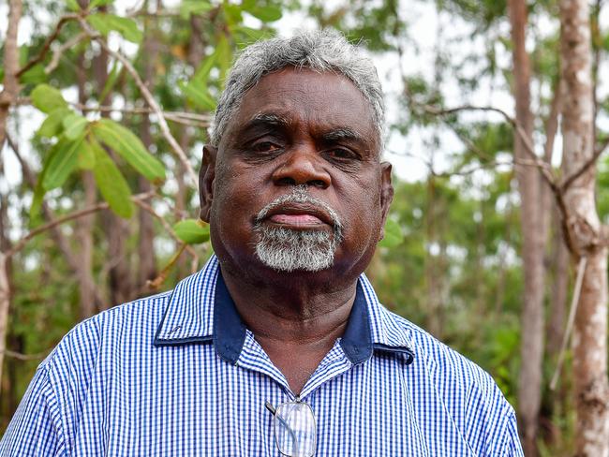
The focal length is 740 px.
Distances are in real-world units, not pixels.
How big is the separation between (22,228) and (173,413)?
27.6ft

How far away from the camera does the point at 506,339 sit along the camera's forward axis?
33.5ft

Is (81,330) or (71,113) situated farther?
(71,113)

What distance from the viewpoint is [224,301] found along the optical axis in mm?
1669

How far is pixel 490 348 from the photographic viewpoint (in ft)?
34.2

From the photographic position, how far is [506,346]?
398 inches

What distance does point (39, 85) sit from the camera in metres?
2.26

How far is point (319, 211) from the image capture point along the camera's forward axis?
5.09ft

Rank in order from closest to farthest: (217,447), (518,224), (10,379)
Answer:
(217,447), (10,379), (518,224)

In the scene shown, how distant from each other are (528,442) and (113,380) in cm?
662

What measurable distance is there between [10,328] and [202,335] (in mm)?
6511

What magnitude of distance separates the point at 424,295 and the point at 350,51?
13318mm

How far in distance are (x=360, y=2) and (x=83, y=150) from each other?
7.70 meters

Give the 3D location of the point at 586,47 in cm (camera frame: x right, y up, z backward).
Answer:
(120, 77, -314)

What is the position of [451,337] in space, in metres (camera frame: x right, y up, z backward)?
(2.28, -1.70, -11.53)

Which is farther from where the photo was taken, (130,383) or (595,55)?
(595,55)

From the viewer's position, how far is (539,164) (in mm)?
2830

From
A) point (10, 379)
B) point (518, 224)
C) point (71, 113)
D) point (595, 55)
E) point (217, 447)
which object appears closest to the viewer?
point (217, 447)

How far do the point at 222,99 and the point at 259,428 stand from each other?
2.49ft

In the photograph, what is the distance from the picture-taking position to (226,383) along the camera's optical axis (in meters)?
1.51

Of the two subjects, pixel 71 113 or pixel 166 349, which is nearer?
pixel 166 349

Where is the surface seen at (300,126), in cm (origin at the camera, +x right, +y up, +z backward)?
(-1, 22, -160)

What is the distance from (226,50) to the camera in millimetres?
2746
